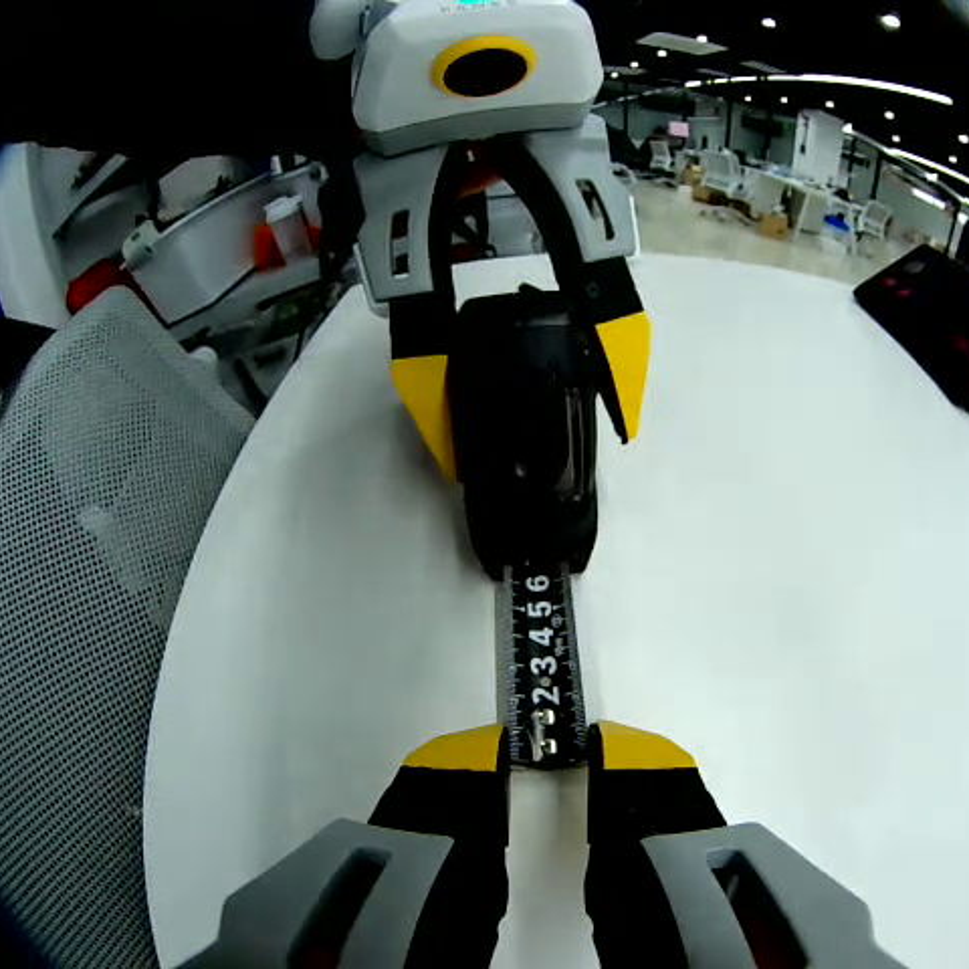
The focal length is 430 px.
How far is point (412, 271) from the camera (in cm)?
12.8
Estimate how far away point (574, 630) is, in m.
0.136
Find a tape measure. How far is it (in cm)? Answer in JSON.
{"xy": [542, 705], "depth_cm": 11.8}
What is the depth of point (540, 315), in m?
0.125
